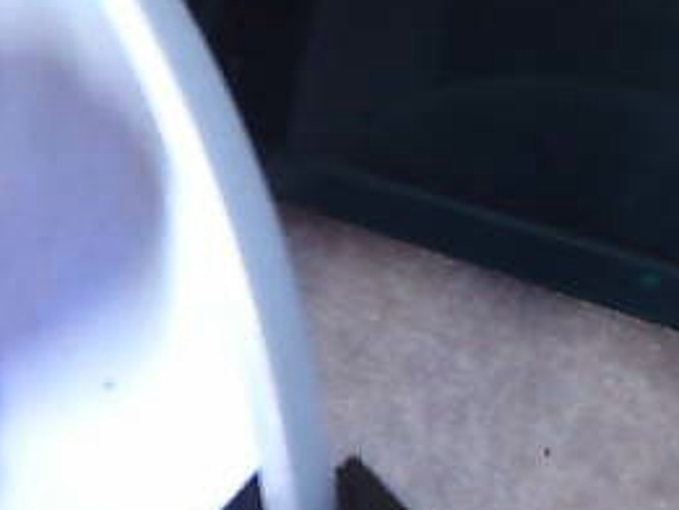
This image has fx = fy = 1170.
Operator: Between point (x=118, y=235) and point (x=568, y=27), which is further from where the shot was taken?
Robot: point (x=568, y=27)
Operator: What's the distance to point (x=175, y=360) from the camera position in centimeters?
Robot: ~12.5 centimeters
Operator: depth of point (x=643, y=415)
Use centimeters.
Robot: ~21.1 centimeters
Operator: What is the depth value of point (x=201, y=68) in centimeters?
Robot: ~9.1 centimeters
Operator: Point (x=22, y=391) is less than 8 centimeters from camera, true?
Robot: no
